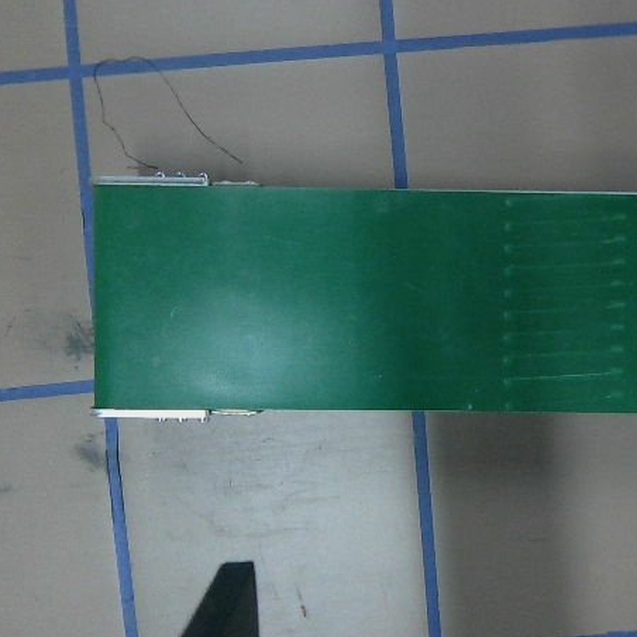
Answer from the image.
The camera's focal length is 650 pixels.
With depth held fixed, what translation aligns the gripper with the conveyor at <368, 303>?
Centering the claw on the conveyor at <368, 303> means moving it 3.4 cm left and 5.1 cm up.
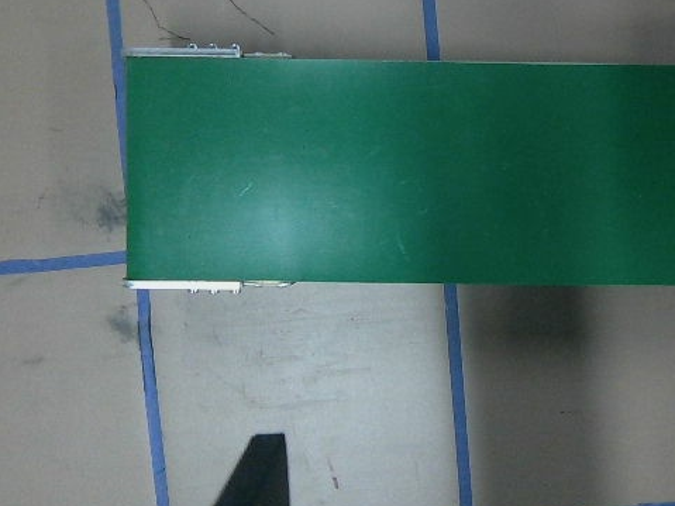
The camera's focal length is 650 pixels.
With depth held fixed, what translation aligns the gripper with the bare belt at <498, 172>?
Centering the claw on the bare belt at <498, 172> means moving it 3.3 cm right and 5.3 cm up.
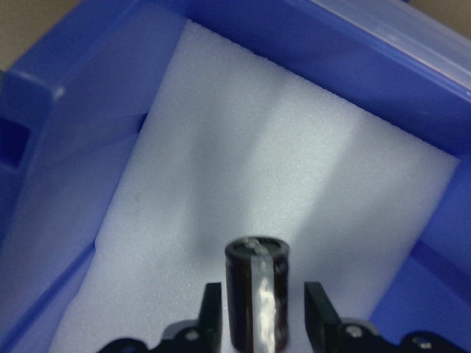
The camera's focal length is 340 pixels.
With depth held fixed, what translation aligns the gripper with the capacitor at <257, 290>?
Centering the claw on the capacitor at <257, 290> means moving it 0.3 cm left and 0.8 cm up.
